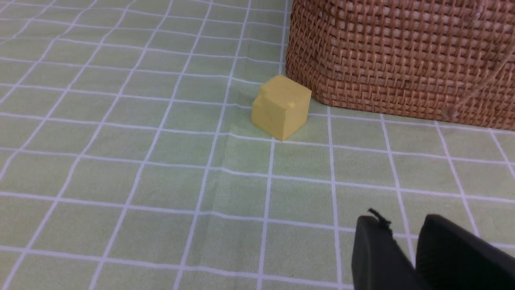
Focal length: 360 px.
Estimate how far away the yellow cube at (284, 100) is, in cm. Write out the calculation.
Physical size ≈ 4.7 cm
Opposite edges: (268, 133), (294, 81)
Apparent size = √((294 - 268)² + (133 - 81)²) = 58 px
Depth = focal length · physical size / apparent size = 360 · 4.7 / 58 = 29.2 cm
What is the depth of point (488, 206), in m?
0.270
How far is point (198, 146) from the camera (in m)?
0.293
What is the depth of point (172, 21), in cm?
43.7
